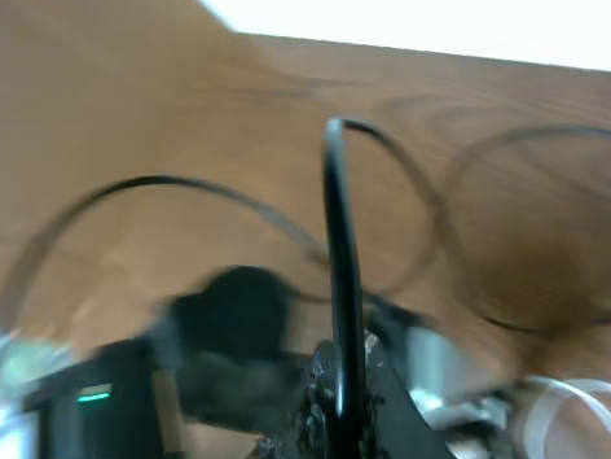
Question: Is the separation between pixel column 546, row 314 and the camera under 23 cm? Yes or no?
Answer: no

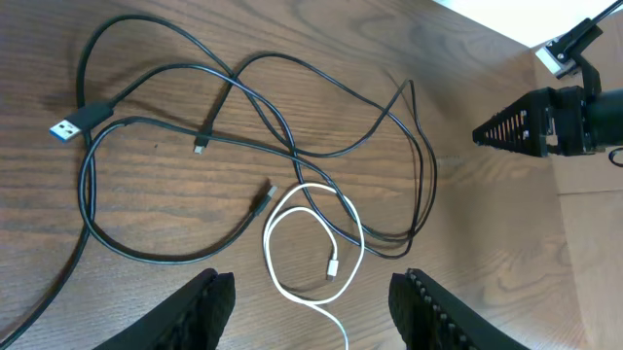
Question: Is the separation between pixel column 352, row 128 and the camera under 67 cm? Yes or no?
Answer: yes

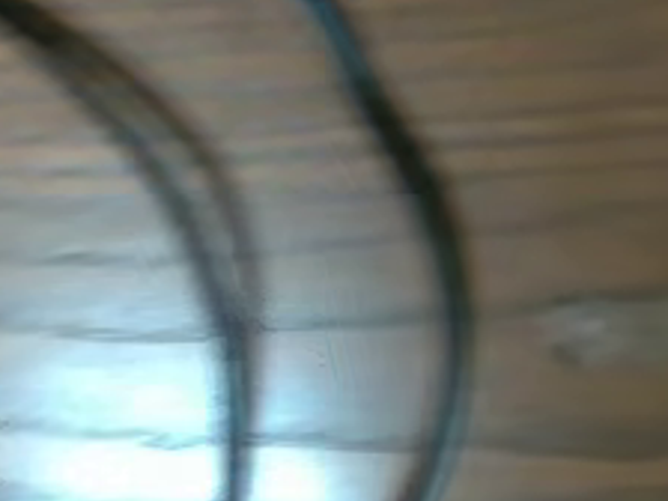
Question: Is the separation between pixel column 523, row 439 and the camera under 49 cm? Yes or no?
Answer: yes

